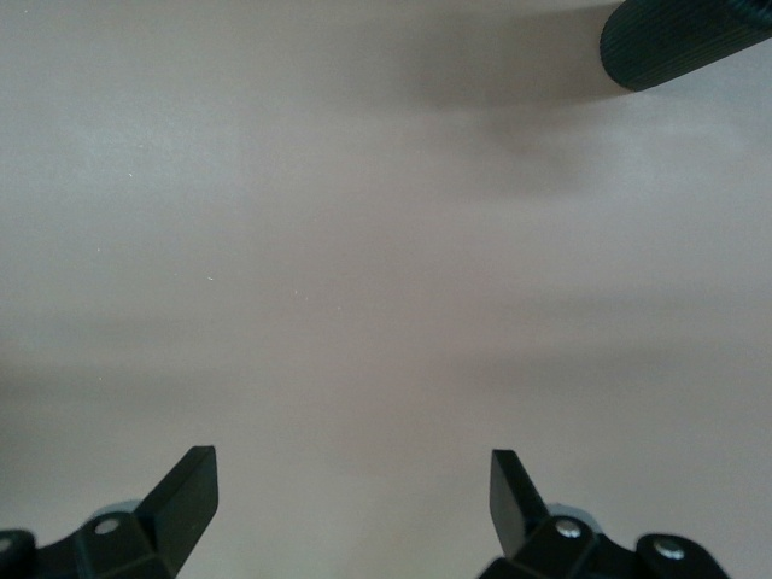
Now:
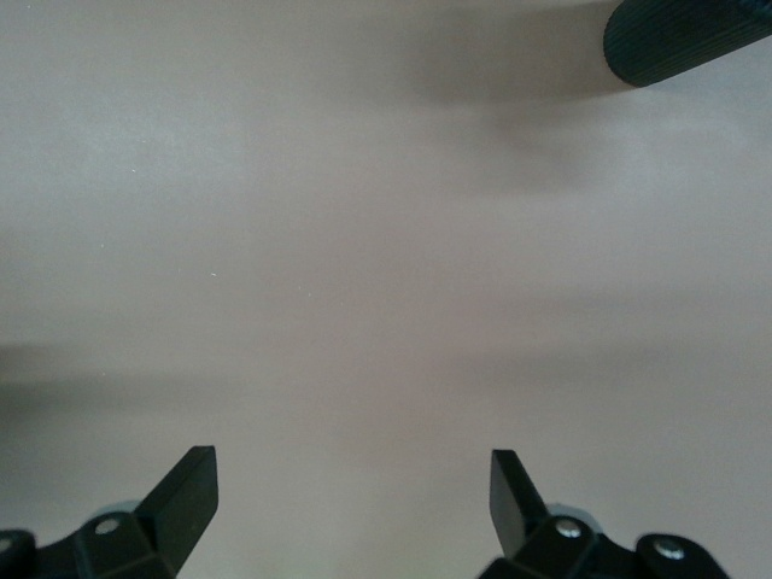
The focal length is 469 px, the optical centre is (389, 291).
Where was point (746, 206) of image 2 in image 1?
[743, 210]
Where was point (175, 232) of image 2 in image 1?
[172, 236]
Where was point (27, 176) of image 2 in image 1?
[23, 181]
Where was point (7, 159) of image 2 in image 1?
[4, 164]
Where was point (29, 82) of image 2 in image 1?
[26, 87]
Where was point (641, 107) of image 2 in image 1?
[637, 112]
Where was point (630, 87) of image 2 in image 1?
[626, 91]
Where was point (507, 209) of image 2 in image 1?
[504, 213]
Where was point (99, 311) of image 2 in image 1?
[96, 316]
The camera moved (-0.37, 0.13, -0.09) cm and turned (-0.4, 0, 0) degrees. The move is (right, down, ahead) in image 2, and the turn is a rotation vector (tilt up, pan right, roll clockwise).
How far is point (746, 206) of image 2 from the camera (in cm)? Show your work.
Match in image 1: (743, 210)
Lens distortion: small
With the camera's turn undone = (743, 210) rotated by (0.4, 0, 0) degrees = (743, 207)
Shift in x = 743 - 746 = -3 px, too small to triangulate
Depth by eye: about 55.3 cm
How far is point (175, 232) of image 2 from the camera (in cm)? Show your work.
Match in image 1: (172, 236)
Lens distortion: small
With the camera's turn undone = (172, 236) rotated by (0.4, 0, 0) degrees = (172, 233)
Shift in x = 172 - 175 = -3 px, too small to triangulate
Depth by eye: about 53.8 cm
